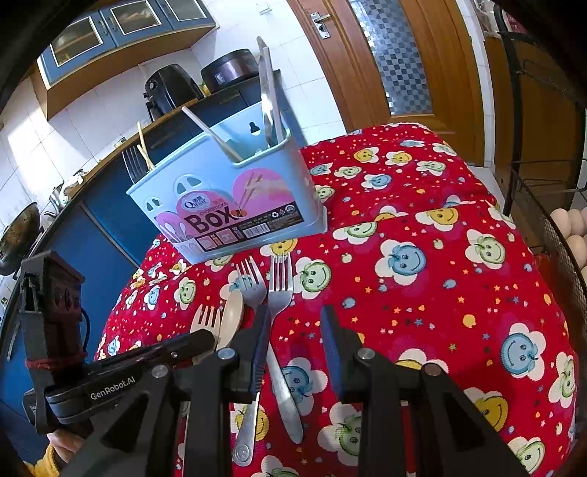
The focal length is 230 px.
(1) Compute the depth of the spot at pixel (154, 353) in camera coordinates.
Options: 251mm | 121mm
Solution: 121mm
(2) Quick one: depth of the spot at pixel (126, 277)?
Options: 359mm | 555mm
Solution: 555mm
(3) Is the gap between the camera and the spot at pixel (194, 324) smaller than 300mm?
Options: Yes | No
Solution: Yes
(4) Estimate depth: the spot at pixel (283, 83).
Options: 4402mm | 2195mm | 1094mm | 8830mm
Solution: 1094mm
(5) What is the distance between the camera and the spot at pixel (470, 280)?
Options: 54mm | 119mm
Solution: 119mm
